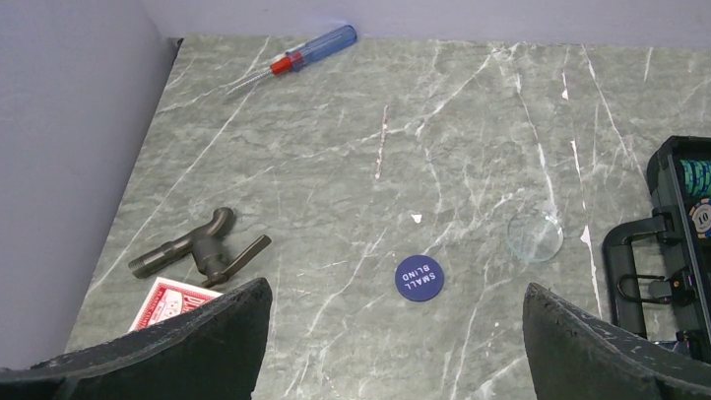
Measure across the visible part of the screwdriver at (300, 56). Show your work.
Real span: about 17.9 cm
Edges: (228, 90), (355, 31)
Span in the image = sqrt((355 - 228)^2 + (90 - 31)^2) = 140 px
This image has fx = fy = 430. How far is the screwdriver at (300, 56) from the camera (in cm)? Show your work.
Distance = focal length * real span / span in the image = 430 * 17.9 / 140 = 55.0 cm
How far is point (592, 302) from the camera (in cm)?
41.2
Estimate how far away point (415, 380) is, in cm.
38.2
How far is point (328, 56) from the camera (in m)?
0.553
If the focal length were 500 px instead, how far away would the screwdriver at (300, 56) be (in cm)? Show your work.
Distance = focal length * real span / span in the image = 500 * 17.9 / 140 = 63.9 cm
